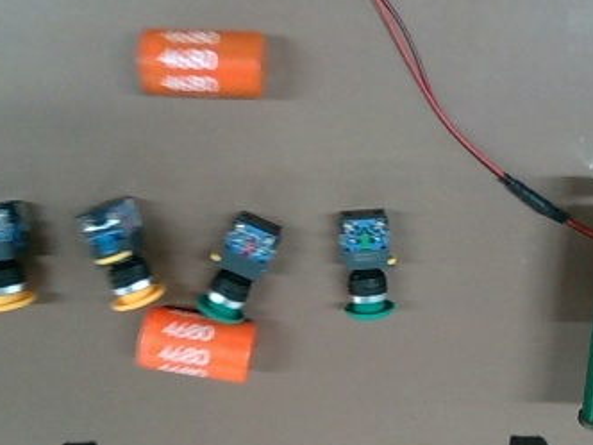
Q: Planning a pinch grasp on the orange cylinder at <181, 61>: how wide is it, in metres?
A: It measures about 0.043 m.
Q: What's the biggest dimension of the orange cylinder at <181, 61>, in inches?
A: Roughly 3.3 in.
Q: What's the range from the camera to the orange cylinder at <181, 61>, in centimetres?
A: Close to 45.6 cm.
